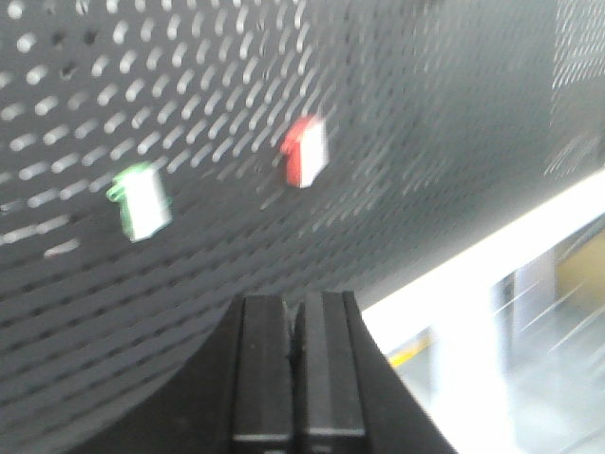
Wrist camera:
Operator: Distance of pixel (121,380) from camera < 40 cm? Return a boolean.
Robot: true
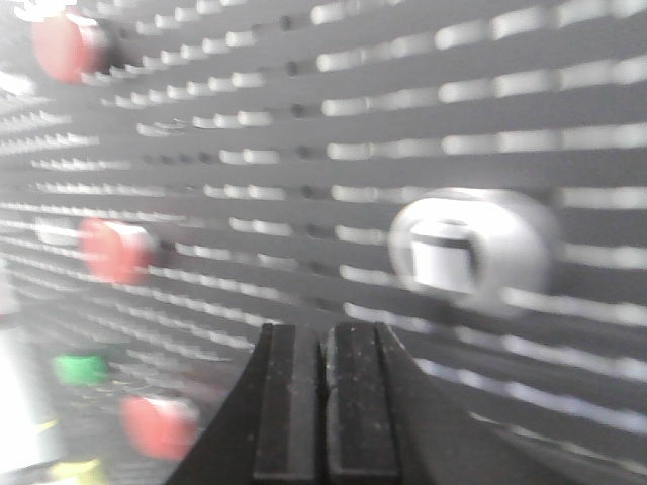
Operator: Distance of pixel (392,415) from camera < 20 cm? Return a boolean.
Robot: true
